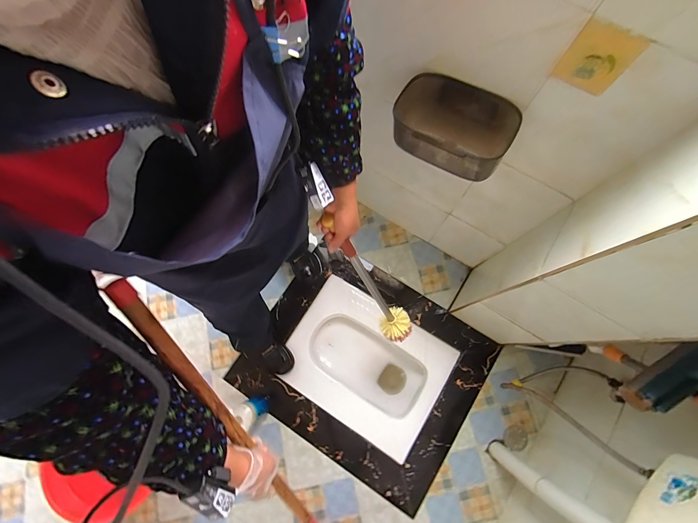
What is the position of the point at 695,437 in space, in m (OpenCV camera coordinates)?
(0.673, 0.341, 0.617)

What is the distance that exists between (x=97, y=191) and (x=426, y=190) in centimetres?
87.7

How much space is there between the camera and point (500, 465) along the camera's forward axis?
1.035m

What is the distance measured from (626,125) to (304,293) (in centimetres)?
97.9

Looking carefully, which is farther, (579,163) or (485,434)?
(485,434)

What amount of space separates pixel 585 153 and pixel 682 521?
22.86 inches

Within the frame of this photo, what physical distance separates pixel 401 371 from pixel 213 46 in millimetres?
1258

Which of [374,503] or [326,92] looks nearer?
[326,92]

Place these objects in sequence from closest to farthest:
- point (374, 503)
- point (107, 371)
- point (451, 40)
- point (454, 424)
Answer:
1. point (107, 371)
2. point (451, 40)
3. point (374, 503)
4. point (454, 424)

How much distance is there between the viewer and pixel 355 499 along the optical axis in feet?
3.335

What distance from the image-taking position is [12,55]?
12.6 cm

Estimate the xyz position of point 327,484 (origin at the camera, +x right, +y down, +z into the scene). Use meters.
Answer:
(-0.069, 0.718, 1.022)

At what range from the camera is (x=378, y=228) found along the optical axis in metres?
1.257

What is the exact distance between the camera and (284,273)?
47.27 inches

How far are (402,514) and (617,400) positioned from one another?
2.317ft

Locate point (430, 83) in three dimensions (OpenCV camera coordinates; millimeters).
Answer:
(156, -339, 613)

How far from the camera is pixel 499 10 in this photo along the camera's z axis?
17.67 inches

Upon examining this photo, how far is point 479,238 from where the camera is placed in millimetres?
981

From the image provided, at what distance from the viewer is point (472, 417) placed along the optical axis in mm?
1079

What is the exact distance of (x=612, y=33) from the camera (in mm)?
407

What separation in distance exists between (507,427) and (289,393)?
2.438ft

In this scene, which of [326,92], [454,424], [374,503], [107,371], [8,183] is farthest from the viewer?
[454,424]

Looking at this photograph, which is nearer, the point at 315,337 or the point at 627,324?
the point at 627,324
